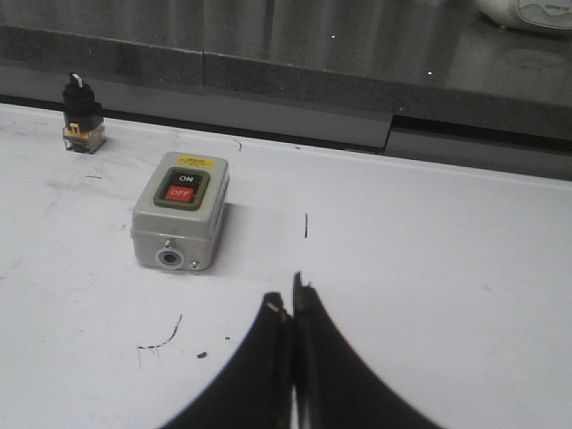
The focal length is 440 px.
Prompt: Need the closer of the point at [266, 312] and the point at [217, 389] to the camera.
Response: The point at [217, 389]

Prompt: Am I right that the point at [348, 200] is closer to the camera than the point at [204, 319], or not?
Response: No

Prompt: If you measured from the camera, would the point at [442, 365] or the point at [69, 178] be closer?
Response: The point at [442, 365]

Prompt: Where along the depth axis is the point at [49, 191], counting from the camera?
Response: Approximately 39.6 centimetres

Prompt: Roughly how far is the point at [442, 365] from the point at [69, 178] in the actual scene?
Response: Approximately 35.6 centimetres

